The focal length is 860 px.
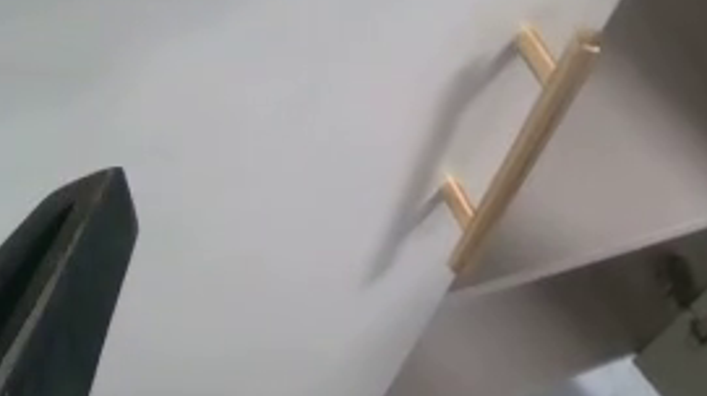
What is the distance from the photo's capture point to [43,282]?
10.3cm

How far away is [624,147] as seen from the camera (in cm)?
69.1

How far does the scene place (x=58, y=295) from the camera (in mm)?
104

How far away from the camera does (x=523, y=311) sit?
901 millimetres

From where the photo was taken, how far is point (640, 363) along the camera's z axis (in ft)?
2.948

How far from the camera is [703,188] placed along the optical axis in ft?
2.243
